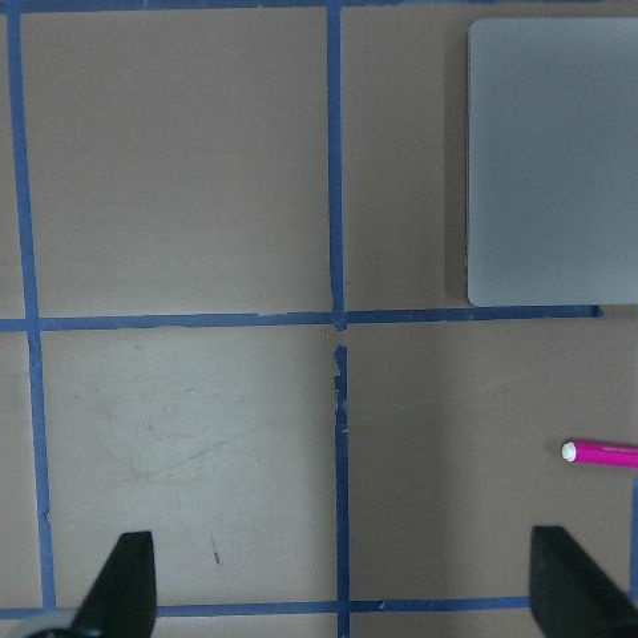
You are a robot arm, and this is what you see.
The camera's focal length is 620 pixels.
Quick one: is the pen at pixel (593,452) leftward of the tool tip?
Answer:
no
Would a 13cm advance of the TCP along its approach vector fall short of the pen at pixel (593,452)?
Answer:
yes
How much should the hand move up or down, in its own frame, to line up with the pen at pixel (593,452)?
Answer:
down 8.3cm
